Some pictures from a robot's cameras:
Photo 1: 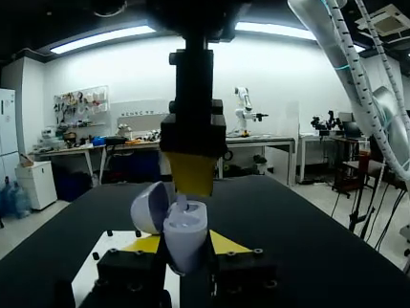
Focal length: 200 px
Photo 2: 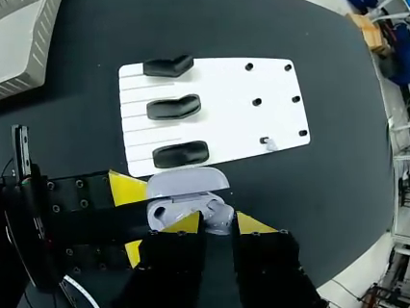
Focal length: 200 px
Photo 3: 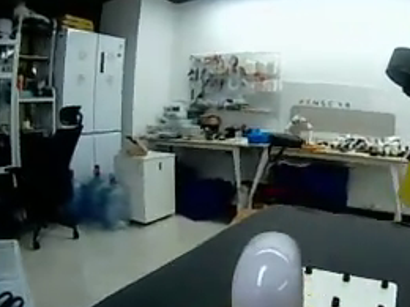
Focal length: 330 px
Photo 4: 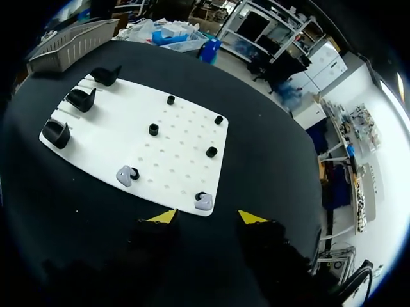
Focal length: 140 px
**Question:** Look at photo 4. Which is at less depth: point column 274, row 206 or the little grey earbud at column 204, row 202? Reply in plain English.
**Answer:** The little grey earbud at column 204, row 202 is nearer.

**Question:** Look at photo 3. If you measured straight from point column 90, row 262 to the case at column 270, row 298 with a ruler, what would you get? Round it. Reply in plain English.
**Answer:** Around 2.4 m, point to point.

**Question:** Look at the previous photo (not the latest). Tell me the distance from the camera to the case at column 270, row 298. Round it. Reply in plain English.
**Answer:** Its depth is about 0.1 m.

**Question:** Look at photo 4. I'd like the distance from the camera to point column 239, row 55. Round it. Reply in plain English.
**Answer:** About 2.2 m from the camera.

